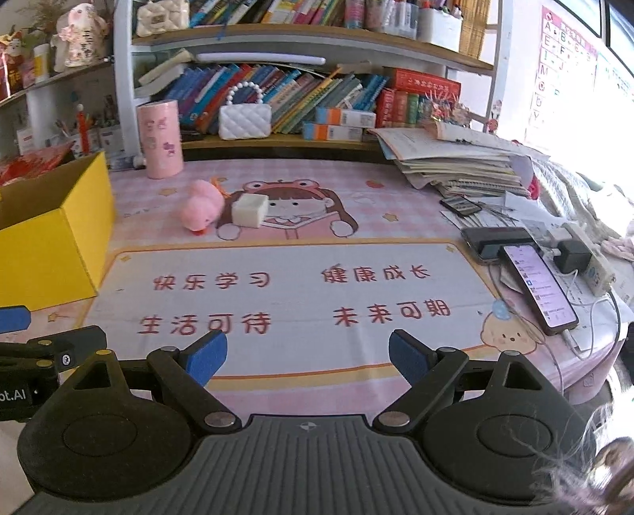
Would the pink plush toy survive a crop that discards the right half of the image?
Yes.
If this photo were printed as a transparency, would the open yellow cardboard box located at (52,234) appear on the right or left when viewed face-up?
Left.
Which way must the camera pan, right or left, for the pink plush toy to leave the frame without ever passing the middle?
Right.
